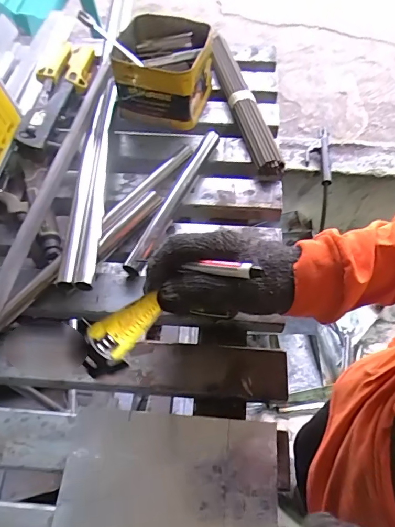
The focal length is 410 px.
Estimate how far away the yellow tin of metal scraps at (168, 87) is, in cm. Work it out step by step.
Edges: (161, 15), (161, 126)
Real span ≈ 15.6 cm
Span in the image = 126 − 15 = 111 px
Depth = focal length × real span ÷ span in the image = 410 × 15.6 ÷ 111 = 57.6 cm
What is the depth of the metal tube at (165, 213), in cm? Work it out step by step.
Edges: (217, 133), (128, 274)
Real span ≈ 20.6 cm
Span in the image = √((217 − 128)² + (274 − 133)²) = 167 px
Depth = focal length × real span ÷ span in the image = 410 × 20.6 ÷ 167 = 50.6 cm
